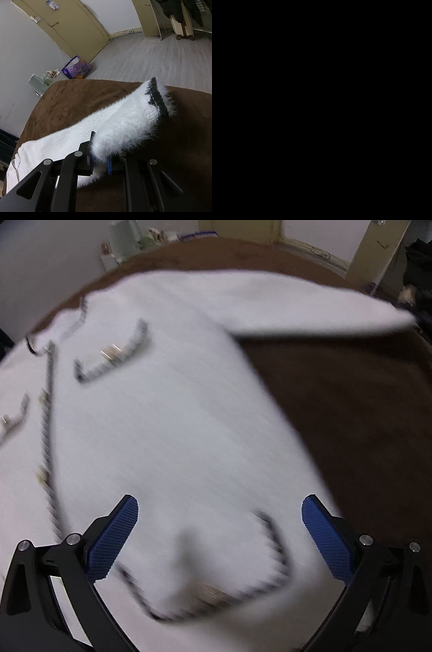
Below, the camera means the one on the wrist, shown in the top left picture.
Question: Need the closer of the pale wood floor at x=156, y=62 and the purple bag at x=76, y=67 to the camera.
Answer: pale wood floor

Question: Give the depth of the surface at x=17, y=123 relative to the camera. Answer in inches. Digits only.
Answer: 40

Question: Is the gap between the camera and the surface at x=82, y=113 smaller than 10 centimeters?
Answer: no

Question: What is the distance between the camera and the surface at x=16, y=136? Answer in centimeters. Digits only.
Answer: 99

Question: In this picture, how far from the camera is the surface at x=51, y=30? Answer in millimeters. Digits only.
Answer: 1015

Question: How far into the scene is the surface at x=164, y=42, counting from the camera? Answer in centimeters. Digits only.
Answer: 94

